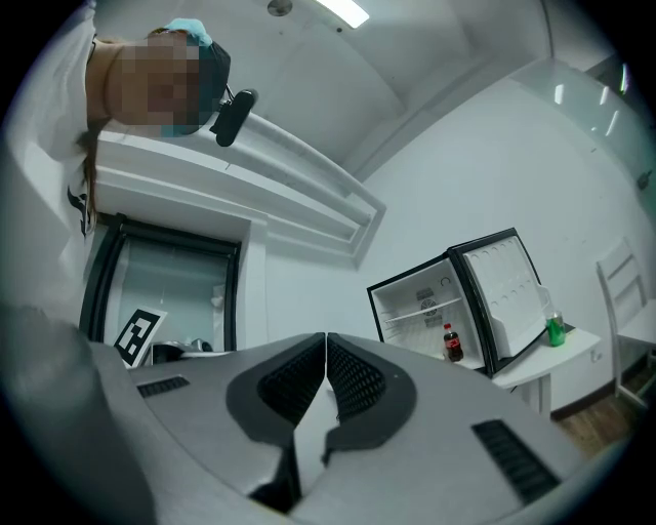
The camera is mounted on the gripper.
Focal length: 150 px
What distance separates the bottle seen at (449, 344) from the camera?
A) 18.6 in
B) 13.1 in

A) 18.6 in

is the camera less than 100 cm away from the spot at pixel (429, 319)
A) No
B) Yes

B) Yes

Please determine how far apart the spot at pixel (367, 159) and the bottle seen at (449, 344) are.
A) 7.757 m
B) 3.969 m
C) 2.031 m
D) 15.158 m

C) 2.031 m

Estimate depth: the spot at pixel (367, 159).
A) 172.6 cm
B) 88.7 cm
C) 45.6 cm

A) 172.6 cm

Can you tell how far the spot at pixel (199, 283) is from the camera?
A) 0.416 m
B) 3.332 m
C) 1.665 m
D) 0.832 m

D) 0.832 m

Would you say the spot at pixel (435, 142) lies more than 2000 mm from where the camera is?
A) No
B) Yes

A) No

